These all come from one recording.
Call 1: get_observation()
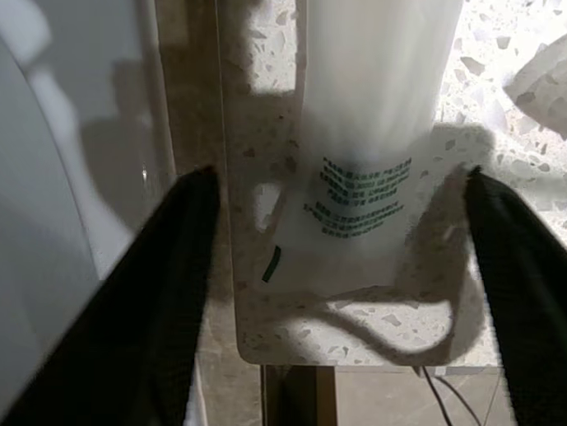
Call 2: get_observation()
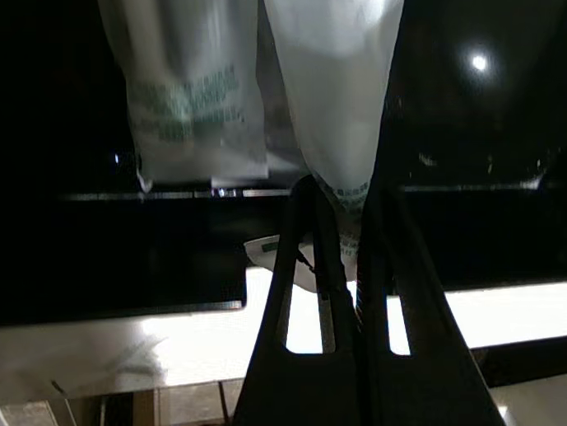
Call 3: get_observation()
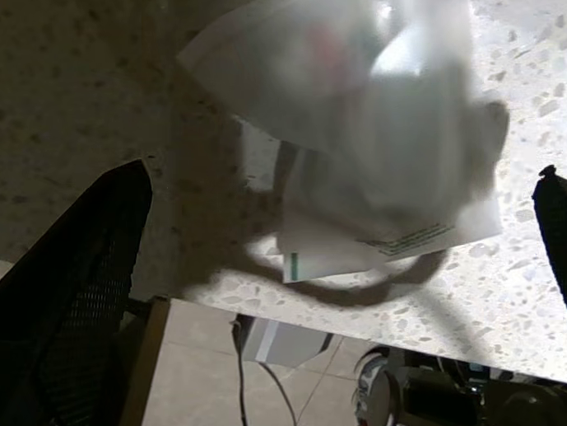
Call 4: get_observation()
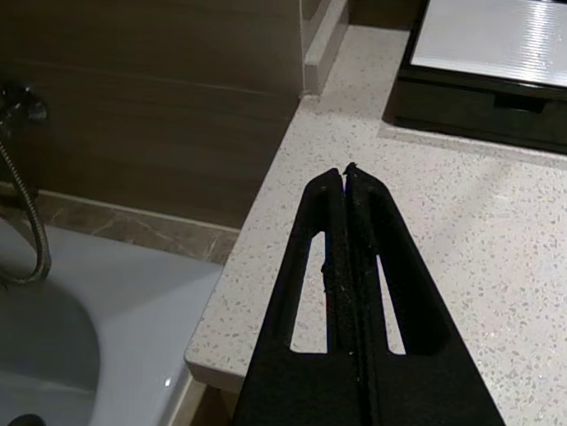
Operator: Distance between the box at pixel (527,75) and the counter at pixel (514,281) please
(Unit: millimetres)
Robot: 187mm
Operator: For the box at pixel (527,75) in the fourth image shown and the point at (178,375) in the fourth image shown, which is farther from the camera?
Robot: the point at (178,375) in the fourth image shown
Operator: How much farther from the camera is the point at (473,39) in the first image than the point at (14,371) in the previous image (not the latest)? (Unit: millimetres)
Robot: 35mm
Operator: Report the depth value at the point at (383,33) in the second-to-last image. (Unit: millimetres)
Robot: 121mm
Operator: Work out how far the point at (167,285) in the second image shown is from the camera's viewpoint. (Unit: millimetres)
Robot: 153mm
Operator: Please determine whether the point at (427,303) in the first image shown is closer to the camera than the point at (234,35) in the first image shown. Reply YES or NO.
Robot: NO
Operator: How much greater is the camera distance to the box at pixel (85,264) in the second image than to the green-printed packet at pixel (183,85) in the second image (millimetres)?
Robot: 28mm
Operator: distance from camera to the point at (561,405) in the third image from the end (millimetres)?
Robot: 424mm
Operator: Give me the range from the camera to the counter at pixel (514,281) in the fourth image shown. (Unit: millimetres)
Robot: 402mm
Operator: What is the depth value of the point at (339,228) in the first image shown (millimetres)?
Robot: 123mm
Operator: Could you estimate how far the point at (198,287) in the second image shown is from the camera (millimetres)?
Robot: 154mm
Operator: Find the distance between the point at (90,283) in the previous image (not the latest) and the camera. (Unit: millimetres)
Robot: 95mm
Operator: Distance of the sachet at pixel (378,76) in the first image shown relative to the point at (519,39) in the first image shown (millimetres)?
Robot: 32mm
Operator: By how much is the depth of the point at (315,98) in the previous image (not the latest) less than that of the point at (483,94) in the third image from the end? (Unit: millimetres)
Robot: 47mm
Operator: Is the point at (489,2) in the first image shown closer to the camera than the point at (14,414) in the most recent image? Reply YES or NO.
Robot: YES
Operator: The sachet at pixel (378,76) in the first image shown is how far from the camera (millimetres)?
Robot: 107mm
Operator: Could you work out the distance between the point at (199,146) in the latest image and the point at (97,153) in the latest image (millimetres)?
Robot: 170mm
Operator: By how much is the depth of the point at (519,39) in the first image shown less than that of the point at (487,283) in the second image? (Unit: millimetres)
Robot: 60mm
